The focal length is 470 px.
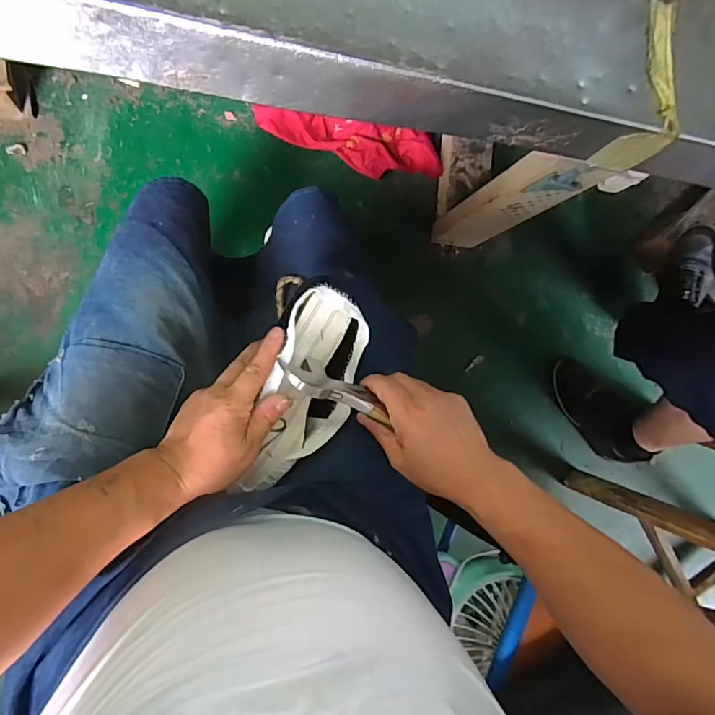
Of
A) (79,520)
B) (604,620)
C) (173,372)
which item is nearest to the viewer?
(79,520)

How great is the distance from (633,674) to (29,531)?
0.419 meters

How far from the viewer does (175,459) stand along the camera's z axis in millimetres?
374

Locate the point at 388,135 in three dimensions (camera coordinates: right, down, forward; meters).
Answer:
(0.064, -0.494, 1.040)

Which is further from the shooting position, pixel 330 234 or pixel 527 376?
pixel 527 376

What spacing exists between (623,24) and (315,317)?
340 millimetres

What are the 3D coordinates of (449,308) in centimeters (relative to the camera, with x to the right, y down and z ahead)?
(20.4, -11.5, 111.1)

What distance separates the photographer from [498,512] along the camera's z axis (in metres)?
0.394

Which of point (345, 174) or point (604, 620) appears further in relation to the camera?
point (345, 174)

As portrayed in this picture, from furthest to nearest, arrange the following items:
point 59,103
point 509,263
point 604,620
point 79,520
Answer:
point 509,263
point 59,103
point 604,620
point 79,520

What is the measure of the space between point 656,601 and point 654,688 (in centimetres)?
5.7

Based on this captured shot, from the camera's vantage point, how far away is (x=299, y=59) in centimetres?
32.0

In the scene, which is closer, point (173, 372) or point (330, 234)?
point (173, 372)

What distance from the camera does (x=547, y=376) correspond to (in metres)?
1.159

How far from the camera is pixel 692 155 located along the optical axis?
1.369 ft

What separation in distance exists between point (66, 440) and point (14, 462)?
0.053 meters

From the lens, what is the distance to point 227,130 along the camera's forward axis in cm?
98.1

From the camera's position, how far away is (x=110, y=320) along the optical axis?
1.381 ft

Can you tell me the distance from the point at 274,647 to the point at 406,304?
898 millimetres

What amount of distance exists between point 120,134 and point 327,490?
0.904m

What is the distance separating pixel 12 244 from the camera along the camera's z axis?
0.850 m

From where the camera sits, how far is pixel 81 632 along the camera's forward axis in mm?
344

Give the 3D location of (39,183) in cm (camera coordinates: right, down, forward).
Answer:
(-64.6, -35.3, 87.3)
